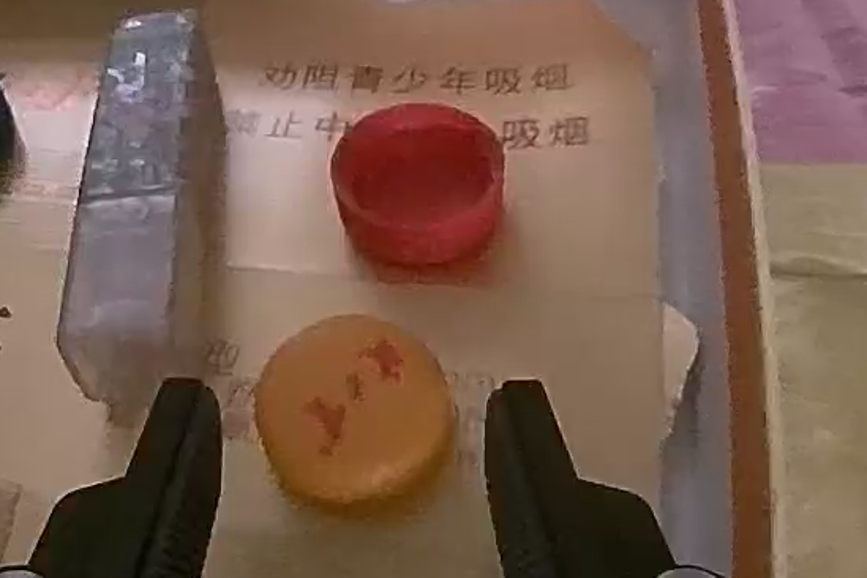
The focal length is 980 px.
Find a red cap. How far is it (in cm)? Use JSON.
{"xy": [417, 174], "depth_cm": 17.2}
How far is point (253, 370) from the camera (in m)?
0.161
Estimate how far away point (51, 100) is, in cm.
21.1
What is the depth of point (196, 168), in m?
0.173
